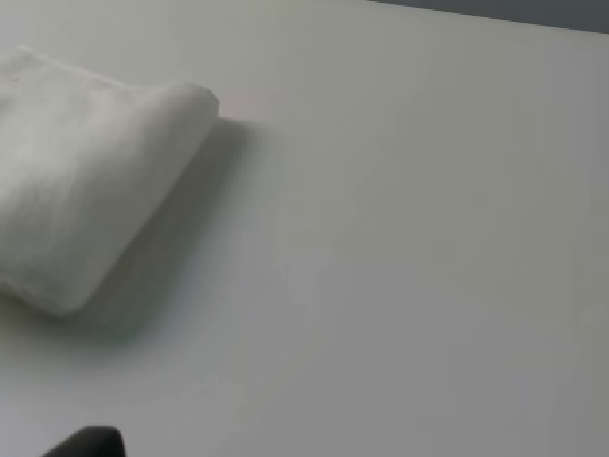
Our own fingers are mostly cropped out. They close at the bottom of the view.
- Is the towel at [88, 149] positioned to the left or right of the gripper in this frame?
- Confirmed: left.
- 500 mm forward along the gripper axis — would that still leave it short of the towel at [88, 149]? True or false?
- False.
